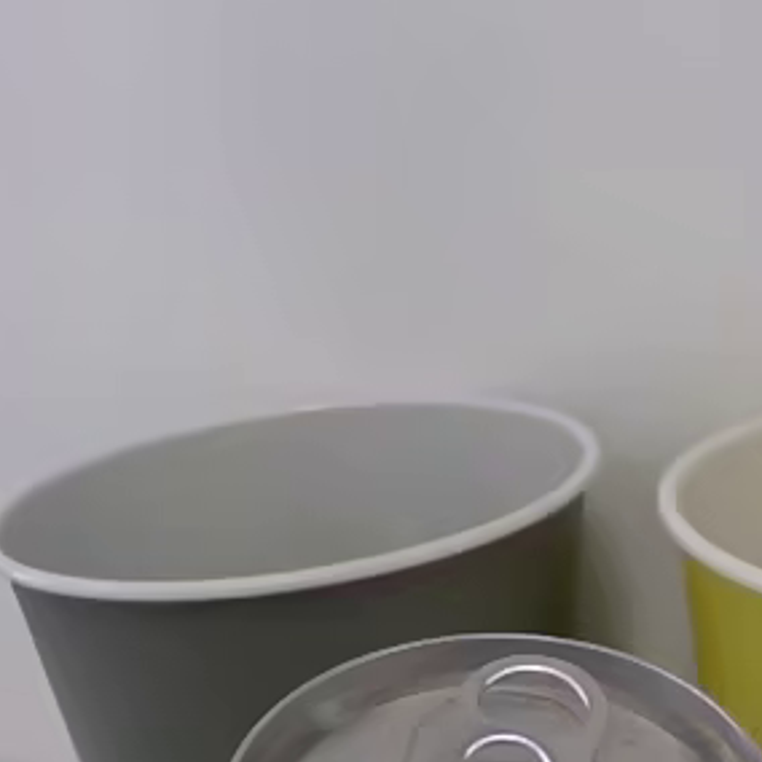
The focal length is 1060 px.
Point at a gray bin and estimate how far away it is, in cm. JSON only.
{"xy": [156, 610], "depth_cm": 28.3}
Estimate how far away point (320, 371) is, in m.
0.45
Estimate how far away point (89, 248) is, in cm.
46.9
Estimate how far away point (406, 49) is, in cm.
39.1
